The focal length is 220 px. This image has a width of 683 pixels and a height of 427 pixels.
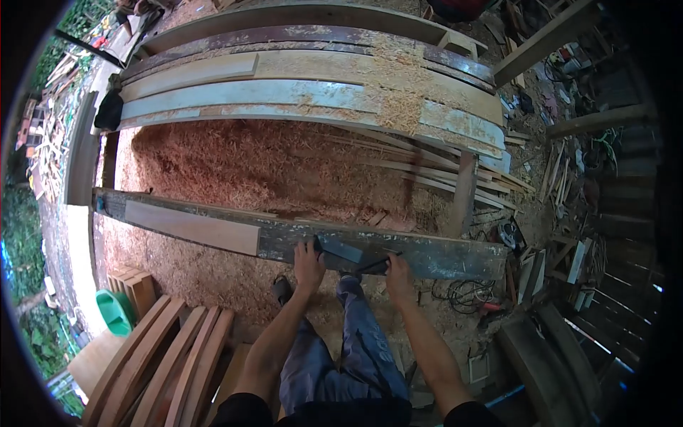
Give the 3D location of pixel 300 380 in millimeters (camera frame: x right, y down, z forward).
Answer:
(-96, 442, 455)

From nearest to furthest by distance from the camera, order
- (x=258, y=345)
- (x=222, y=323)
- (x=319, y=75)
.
(x=258, y=345), (x=319, y=75), (x=222, y=323)

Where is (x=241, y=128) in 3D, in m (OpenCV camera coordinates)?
(-0.434, -0.392, 0.890)

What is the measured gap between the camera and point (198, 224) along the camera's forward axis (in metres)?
0.614

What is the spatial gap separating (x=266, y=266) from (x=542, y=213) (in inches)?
84.28

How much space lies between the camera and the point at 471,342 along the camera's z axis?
3.983ft

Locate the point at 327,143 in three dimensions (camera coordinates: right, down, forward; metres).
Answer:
(-0.039, -0.318, 0.962)

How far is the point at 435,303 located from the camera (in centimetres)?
122.1

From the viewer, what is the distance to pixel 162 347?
0.804m

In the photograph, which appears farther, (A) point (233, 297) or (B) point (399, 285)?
(A) point (233, 297)

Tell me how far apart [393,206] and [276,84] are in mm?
756

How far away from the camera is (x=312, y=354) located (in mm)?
575

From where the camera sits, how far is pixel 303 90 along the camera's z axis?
23.98 inches

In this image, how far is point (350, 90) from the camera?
0.610m

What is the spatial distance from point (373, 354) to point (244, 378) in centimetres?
36.2

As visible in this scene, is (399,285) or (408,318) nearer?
(408,318)

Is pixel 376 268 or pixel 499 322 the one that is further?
pixel 499 322

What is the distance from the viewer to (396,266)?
534 millimetres

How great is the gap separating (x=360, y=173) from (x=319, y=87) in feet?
1.581

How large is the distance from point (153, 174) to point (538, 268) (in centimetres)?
264.2

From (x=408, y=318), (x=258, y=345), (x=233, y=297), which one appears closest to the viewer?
(x=258, y=345)

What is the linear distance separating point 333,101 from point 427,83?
1.088ft

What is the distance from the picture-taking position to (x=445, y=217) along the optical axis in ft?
3.817
